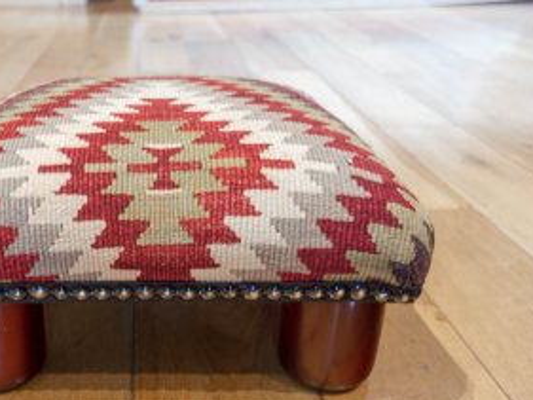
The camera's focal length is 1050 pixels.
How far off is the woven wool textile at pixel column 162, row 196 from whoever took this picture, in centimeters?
61.4 centimeters
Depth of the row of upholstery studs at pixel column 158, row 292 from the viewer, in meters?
0.619 meters
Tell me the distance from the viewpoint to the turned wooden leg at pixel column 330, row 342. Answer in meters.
0.653 meters
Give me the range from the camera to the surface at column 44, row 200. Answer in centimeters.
61.4 centimeters
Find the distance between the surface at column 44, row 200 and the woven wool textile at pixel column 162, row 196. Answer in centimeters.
6.9 centimeters
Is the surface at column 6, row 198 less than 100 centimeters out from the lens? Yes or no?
yes
